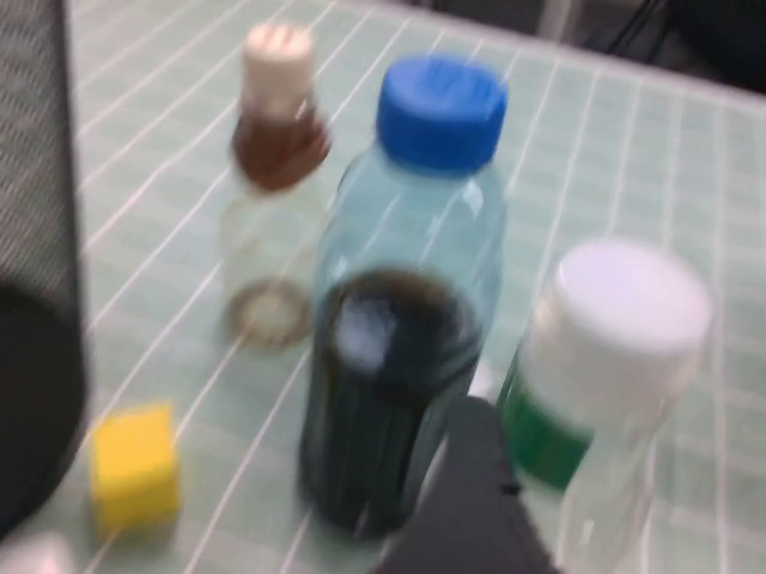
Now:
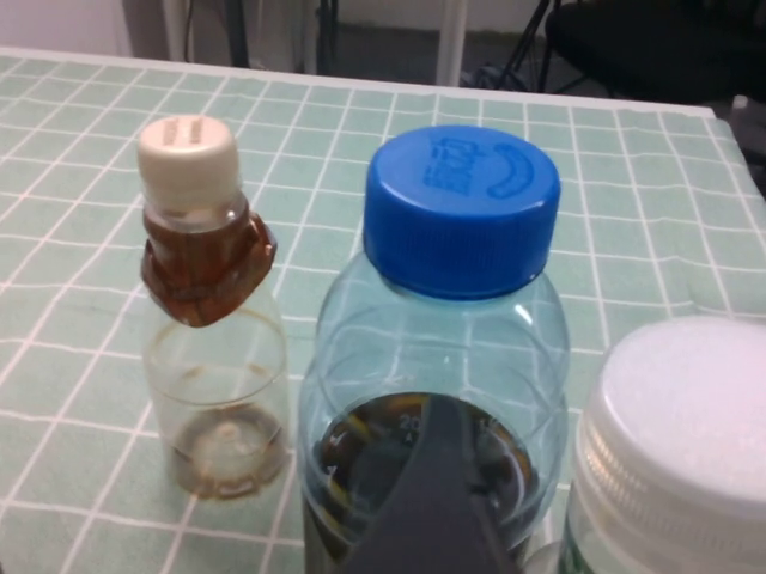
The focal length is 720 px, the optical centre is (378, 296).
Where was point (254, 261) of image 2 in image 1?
[312, 152]
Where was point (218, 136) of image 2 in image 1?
[301, 46]
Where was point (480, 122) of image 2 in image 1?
[550, 81]
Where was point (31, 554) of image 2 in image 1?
[117, 347]
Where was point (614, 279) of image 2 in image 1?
[628, 236]
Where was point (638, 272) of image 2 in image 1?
[652, 233]
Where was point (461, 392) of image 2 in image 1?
[426, 247]
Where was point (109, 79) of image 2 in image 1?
out of view
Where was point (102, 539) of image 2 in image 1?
[170, 347]
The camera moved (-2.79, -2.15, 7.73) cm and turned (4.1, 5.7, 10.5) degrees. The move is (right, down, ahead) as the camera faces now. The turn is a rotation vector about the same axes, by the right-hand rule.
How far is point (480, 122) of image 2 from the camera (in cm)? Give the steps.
Same point in image 1: (550, 81)
Lens distortion: small
Without the rotation = (550, 81) rotated by (-4.1, -5.7, -10.5) degrees = (438, 119)
Parallax in x = 438 - 480 = -42 px
Pixels from centre = 438 - 378 = 60 px
Depth = (focal length * move right - pixels from centre * move ahead) / parallax = (720 * (-2.79) - 60 * 7.73) / (-42) = (-2008.8 - 463.8) / (-42) = -2472.6 / (-42) = 58.9 cm
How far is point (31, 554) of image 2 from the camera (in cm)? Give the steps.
Same point in image 1: (117, 347)
Lens distortion: small
Without the rotation = (117, 347) rotated by (-4.1, -5.7, -10.5) degrees = (49, 458)
Parallax in y = 458 - 554 = -96 px
Pixels from centre = 458 - 296 = 162 px
Depth = (focal length * move down - pixels from centre * move ahead) / parallax = (720 * (-2.15) - 162 * 7.73) / (-96) = (-1548 - 1252.26) / (-96) = -2800.26 / (-96) = 29.2 cm
